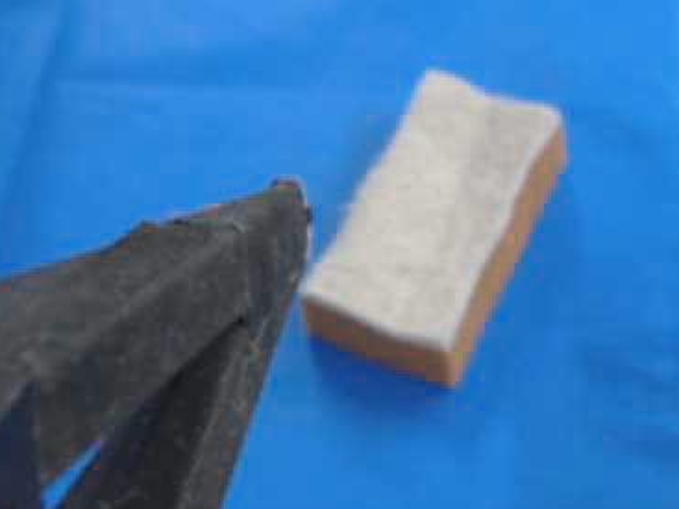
### Measure the width of the sponge at (435, 223) from the image. In inches, please. Reply in plain English.
2.5 inches or so.

### Range to the sponge at (435, 223) (inches)? Reply in plain English.
About 16.0 inches from the camera.

### longest dimension the sponge at (435, 223)
In inches, please. Reply in plain English.
I'd put the sponge at (435, 223) at 4.2 inches.

